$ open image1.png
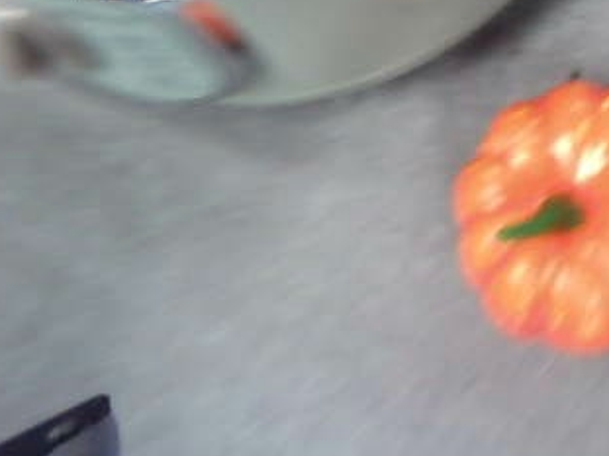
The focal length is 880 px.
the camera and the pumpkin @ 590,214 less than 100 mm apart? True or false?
False
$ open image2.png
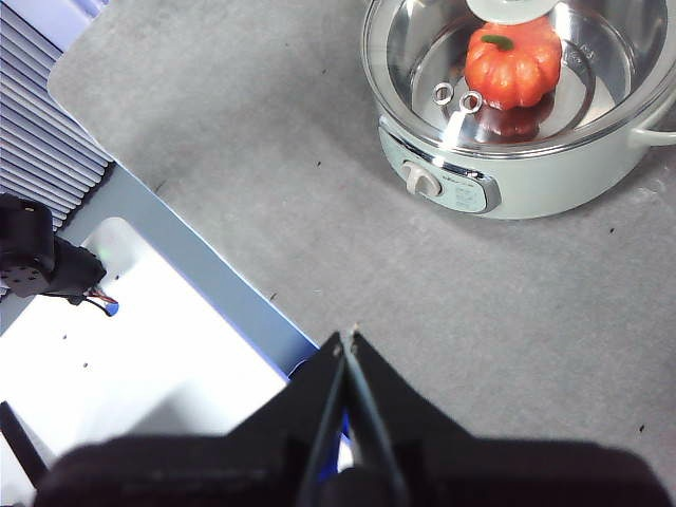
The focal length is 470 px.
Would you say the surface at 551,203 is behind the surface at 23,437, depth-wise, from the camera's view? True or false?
False
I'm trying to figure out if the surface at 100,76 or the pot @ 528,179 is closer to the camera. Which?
Going with the pot @ 528,179.
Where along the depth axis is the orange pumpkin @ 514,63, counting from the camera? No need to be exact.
Roughly 384 mm from the viewpoint.
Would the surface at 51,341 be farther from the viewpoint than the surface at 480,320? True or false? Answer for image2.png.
True
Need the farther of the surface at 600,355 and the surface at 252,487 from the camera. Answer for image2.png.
The surface at 600,355, I'd say.
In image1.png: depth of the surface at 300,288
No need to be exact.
About 326 mm.
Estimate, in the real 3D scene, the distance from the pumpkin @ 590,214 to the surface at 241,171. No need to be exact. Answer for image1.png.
I get 145 mm.
